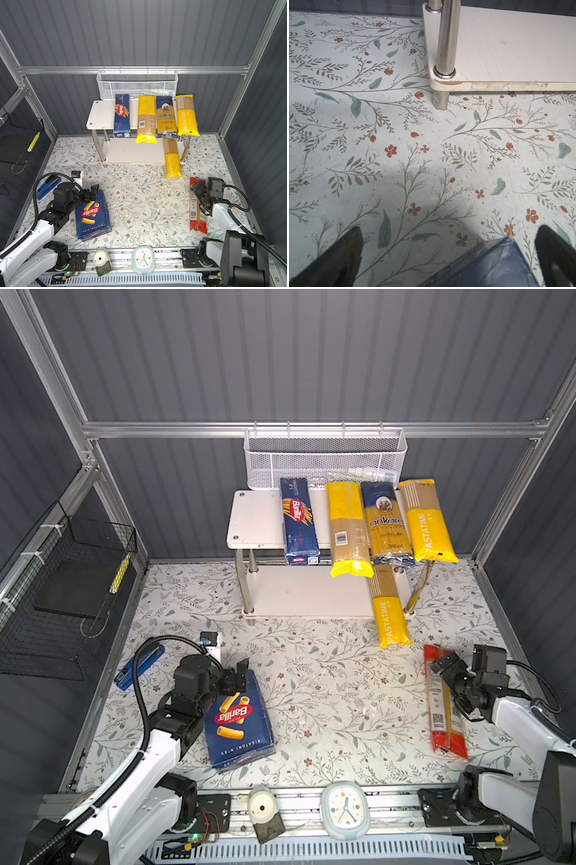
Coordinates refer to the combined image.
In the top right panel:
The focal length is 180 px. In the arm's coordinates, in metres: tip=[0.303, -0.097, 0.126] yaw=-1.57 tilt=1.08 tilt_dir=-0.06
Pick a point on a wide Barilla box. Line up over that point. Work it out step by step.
Wide Barilla box: at (485, 268)
Spot straight below the gripper: (435, 252)
Offset right in the image ≈ 0.031 m
Offset up in the image ≈ -0.013 m
Image right, in the arm's axes = (cos(yaw), sin(yaw)) = (cos(-1.57), sin(-1.57)) = (0.001, -1.000)
Image up, in the arm's axes = (-sin(yaw), cos(yaw)) = (1.000, 0.001)
Move = offset right × image right + offset up × image up = 0.031 × (0.001, -1.000) + (-0.013) × (1.000, 0.001) = (-0.013, -0.031) m
Goal = tip + move = (0.303, -0.097) + (-0.013, -0.031) = (0.290, -0.128) m
Length of the move = √((-0.013)² + (-0.031)²) = 0.034 m
Lined up before moving (within 0.02 m)? 0.034 ≥ 0.02, so no
